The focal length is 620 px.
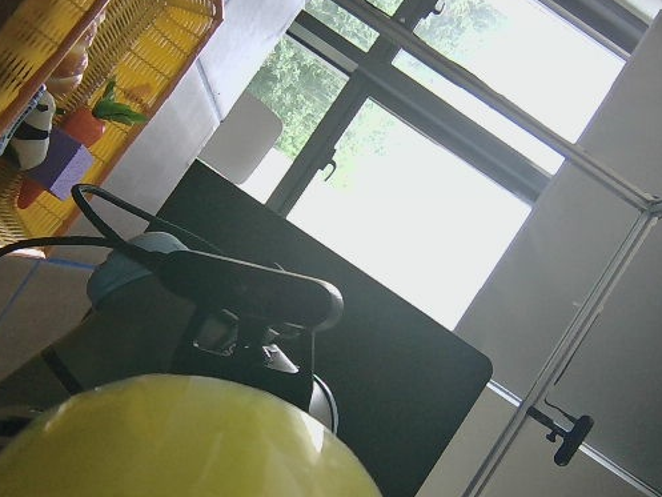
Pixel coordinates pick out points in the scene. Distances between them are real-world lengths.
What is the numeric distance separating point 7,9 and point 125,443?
21.48 inches

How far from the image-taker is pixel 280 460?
14.5cm

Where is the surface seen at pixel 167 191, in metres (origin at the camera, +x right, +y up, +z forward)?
(-0.356, 0.124, 1.349)

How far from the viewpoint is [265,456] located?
0.468ft

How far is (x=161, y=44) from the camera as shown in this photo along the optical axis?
31.74 inches

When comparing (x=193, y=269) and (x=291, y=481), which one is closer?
(x=291, y=481)

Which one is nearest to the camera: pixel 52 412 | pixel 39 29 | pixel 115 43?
pixel 52 412

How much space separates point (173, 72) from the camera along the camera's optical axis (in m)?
0.819

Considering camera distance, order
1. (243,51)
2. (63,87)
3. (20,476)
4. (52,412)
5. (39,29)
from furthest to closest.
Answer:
(243,51) → (63,87) → (39,29) → (52,412) → (20,476)

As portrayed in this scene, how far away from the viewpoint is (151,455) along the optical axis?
129 millimetres

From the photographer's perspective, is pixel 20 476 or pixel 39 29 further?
pixel 39 29

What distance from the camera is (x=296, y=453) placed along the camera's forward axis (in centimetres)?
15.1

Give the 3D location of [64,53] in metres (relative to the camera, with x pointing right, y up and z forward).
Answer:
(-0.228, 0.166, 0.533)

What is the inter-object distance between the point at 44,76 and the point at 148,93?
11.16 inches

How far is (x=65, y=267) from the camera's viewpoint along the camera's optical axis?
105.7cm

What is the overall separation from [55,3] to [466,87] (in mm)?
1025

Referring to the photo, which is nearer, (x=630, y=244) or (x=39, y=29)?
(x=39, y=29)

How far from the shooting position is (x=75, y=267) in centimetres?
109.7

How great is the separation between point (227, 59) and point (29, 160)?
62.0cm

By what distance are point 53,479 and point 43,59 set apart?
0.499 meters

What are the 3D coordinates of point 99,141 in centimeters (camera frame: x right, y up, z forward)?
(-29.7, 13.7, 79.7)

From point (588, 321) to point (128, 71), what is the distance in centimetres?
115.0

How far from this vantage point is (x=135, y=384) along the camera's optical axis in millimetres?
160
